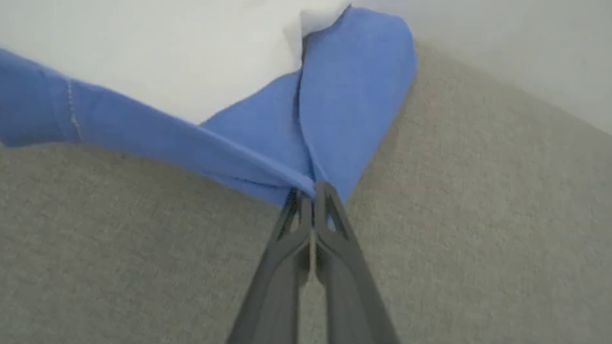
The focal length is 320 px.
Of the point at (232, 83) and the point at (607, 47), the camera is farther from the point at (607, 47).
Of the point at (165, 264) and the point at (357, 218), the one sitting further away is the point at (357, 218).
Looking through the camera, the point at (528, 236) is about 225 mm away.
In this image, the depth of the point at (598, 161) is roughly 302 mm.
The point at (510, 125) appears at a camera distance of 285 mm.
The segment joining the point at (357, 218) and the point at (165, 264) has a length of 105 mm.
